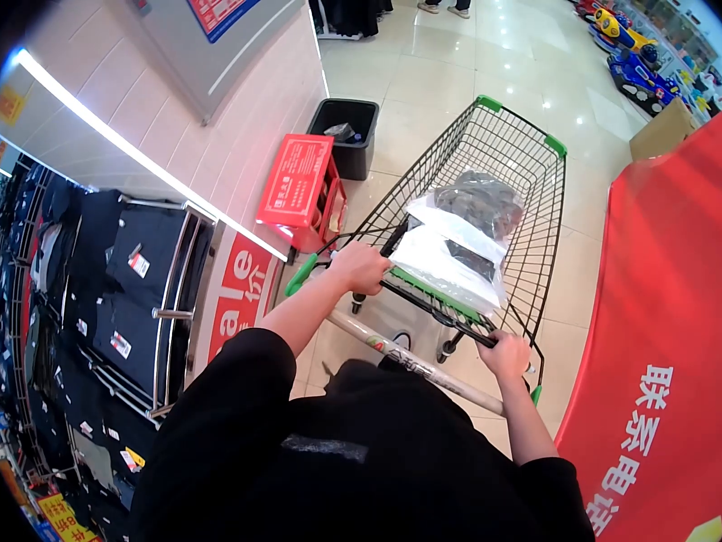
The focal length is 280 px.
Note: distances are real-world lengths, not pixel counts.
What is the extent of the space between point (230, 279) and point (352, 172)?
807 millimetres

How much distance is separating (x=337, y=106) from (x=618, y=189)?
1.841m

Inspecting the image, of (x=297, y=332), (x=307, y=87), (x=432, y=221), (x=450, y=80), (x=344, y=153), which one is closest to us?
(x=297, y=332)

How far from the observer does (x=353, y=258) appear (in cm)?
49.9

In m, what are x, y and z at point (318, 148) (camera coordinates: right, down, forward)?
(-0.158, -0.445, 0.935)

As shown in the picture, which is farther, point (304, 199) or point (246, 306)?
point (246, 306)

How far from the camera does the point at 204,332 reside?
73.7 centimetres

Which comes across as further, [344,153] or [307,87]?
[344,153]

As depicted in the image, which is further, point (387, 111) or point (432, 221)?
point (387, 111)

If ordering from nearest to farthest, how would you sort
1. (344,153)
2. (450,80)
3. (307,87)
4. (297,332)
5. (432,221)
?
1. (297,332)
2. (432,221)
3. (307,87)
4. (344,153)
5. (450,80)

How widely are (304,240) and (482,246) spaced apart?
86.5 centimetres

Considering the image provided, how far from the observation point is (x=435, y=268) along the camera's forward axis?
2.505 feet

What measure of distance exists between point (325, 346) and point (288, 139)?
951 millimetres

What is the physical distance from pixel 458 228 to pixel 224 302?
786mm

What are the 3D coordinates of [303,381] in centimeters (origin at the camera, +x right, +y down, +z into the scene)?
(-29.3, 54.4, 129.1)

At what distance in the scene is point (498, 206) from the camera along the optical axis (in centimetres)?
80.5

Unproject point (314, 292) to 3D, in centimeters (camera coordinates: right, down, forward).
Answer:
(-7.6, 3.4, 44.7)

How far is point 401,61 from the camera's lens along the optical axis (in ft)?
4.897

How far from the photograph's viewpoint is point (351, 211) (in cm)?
141.5

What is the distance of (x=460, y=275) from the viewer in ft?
2.478

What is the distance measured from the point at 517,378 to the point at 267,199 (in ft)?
2.949

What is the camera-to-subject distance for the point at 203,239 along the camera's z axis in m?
0.707

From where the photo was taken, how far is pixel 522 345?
1.446ft
